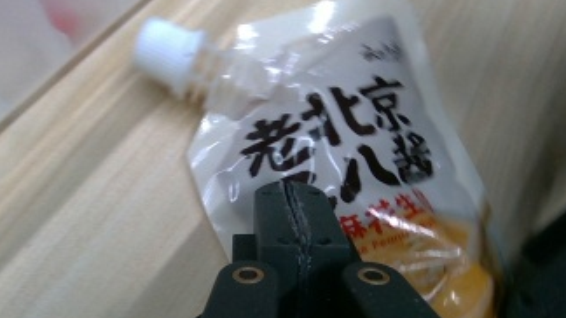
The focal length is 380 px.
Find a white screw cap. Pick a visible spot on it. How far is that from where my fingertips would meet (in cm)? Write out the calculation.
Where the fingertips would meet: pixel (285, 215), depth: about 11.4 cm
White screw cap: pixel (166, 46), depth: about 11.8 cm
Ahead = object depth - fingertip depth = 11.8 - 11.4 = 0.4 cm
Right of the fingertips: about -3.7 cm
Down from the fingertips: about -5.3 cm
Straight-line distance = sqrt(ahead^2 + right^2 + down^2) = sqrt(0.4^2 + (-3.7)^2 + (-5.3)^2) = 6.5 cm
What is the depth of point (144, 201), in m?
0.12
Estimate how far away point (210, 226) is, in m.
0.12
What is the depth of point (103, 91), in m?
0.13
